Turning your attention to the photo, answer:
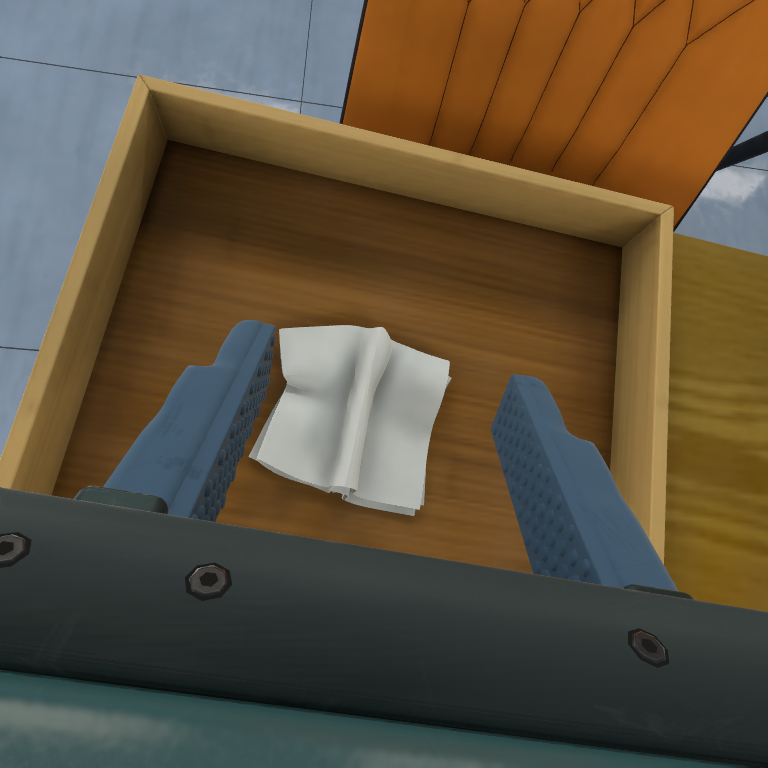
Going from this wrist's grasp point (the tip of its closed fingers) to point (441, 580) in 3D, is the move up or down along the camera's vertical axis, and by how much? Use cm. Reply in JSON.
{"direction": "down", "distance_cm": 2.5}

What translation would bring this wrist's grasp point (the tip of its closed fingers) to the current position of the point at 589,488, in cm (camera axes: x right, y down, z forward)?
(4.1, 2.3, -4.4)

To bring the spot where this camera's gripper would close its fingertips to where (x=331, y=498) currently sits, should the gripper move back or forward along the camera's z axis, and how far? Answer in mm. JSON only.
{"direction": "forward", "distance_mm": 57}

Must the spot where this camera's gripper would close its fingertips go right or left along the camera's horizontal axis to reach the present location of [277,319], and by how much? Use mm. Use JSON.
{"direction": "left", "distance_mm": 46}

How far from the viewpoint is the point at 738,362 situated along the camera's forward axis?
0.840 ft

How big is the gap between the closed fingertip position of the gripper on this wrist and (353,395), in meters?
0.059

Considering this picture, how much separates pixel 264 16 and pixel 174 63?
0.231m

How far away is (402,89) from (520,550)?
459mm

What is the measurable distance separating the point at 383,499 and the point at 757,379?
19.0 cm

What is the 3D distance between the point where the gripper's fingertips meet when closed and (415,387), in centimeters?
6.1

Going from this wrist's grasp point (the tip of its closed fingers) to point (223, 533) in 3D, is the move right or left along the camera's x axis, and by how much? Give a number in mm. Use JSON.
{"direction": "left", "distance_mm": 20}

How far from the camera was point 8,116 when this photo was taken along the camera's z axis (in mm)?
1031

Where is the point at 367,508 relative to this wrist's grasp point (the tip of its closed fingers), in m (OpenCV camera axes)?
(-0.008, 0.050, 0.058)

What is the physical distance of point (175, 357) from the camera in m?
0.214

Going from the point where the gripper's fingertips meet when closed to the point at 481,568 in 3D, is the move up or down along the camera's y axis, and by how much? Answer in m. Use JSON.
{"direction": "down", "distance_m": 0.024}

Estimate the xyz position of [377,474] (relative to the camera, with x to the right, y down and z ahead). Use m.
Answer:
(-0.003, 0.036, 0.212)

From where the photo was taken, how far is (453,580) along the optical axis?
64 mm

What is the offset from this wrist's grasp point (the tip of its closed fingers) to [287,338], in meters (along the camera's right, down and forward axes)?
(-0.040, -0.017, 0.062)

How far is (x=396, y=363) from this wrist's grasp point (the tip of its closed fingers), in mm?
64

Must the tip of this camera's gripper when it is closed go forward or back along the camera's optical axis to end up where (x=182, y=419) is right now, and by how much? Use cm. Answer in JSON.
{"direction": "back", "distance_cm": 5.3}
